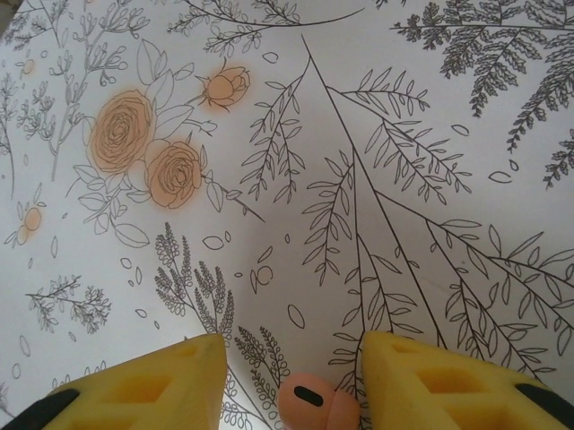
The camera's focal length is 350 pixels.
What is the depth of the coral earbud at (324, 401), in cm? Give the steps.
True size: about 2.0 cm
Edge pixels: (278, 401), (356, 401)
Size in the image = 356 - 278 = 78 px
Depth = focal length * true size / size in the image = 350 * 2.0 / 78 = 9.0 cm
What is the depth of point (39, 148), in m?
0.180
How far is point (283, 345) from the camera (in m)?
0.107
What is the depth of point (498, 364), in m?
0.084
